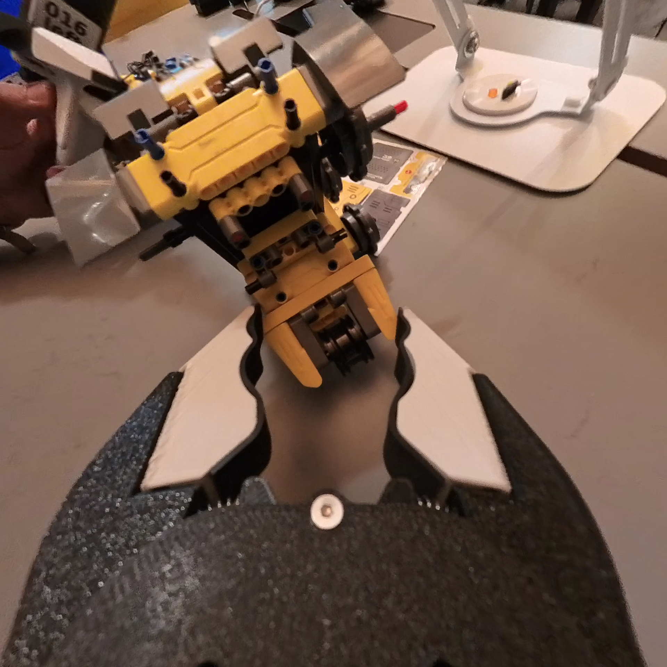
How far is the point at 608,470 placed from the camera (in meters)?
0.14

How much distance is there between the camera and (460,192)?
231mm

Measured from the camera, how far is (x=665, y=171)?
208mm

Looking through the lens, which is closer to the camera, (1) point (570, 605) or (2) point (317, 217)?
(1) point (570, 605)

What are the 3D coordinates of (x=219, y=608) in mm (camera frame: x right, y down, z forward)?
(-17, 40, 41)

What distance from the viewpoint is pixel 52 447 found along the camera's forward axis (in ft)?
0.61

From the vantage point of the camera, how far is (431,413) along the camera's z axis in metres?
0.08

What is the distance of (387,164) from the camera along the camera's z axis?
10.30 inches

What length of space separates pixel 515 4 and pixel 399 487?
2.94m

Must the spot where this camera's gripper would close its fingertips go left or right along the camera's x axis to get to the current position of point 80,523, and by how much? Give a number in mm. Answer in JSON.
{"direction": "left", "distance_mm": 48}

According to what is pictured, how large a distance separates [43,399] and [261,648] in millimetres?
263

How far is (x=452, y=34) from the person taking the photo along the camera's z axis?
0.888 feet

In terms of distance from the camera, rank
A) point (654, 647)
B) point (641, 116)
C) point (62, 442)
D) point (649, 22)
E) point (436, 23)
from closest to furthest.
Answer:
point (654, 647) < point (62, 442) < point (641, 116) < point (436, 23) < point (649, 22)

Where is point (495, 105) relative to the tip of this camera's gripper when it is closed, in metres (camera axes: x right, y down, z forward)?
(0.147, -0.192, 0.101)

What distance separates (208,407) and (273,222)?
0.289 ft

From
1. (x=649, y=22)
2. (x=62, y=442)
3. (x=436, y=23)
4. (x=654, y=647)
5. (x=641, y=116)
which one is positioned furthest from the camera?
(x=649, y=22)

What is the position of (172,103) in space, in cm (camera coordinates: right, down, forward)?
(-6.2, -8.9, 10.8)

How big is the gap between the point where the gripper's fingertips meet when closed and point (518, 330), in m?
0.12

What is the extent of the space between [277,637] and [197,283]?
0.24m

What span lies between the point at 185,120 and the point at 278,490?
0.581 feet

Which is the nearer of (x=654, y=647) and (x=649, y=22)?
(x=654, y=647)

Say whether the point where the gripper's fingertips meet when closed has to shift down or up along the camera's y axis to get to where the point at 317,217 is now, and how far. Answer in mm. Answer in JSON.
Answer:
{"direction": "up", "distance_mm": 40}

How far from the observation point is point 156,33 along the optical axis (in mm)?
519

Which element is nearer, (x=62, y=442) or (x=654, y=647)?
(x=654, y=647)

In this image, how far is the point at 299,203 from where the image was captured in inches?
4.32

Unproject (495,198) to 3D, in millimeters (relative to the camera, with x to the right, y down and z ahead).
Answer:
(129, -108, 223)

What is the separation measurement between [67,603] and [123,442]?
0.03 meters
